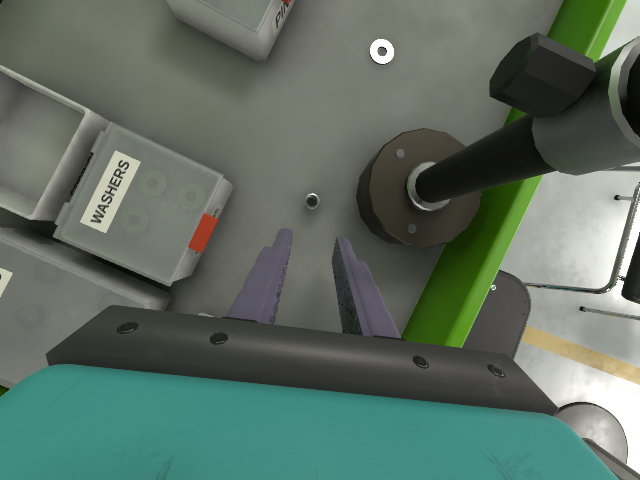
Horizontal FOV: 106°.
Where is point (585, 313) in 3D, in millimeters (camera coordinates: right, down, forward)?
(1385, 383, 1267)

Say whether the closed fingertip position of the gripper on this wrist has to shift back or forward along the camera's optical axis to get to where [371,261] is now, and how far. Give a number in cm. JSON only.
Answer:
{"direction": "forward", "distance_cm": 3.2}

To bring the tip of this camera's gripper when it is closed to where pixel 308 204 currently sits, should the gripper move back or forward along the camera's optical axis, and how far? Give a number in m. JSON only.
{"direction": "forward", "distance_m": 0.027}

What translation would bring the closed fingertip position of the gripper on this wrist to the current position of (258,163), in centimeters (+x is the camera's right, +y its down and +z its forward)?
(-5.2, -7.8, 2.3)

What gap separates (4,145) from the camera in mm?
210

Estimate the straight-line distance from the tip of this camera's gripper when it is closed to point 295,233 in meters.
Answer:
0.03

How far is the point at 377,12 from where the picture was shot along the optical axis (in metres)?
0.24

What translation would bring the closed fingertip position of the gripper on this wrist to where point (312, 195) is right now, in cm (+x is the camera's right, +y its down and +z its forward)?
(-0.1, -4.5, 1.2)

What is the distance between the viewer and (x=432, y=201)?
187 millimetres

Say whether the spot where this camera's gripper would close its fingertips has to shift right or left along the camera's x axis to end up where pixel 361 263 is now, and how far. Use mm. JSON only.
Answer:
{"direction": "right", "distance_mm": 33}

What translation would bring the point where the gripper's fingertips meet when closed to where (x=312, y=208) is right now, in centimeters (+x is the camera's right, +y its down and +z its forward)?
(-0.1, -3.4, 1.6)

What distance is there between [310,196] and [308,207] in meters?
0.01

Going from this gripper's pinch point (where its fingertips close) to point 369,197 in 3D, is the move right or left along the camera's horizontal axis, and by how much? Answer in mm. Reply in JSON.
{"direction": "right", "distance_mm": 47}

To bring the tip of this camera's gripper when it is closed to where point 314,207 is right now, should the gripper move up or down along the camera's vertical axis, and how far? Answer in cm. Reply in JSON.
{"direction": "up", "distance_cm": 3.4}

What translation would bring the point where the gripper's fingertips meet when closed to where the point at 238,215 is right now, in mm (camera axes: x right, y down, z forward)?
(-71, -28, 21)

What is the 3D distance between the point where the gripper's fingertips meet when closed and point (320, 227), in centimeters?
3.3

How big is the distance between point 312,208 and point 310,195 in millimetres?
12

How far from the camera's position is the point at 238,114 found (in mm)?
229

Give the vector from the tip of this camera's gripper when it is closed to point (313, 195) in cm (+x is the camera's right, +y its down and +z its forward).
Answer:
(0.0, -4.5, 1.2)
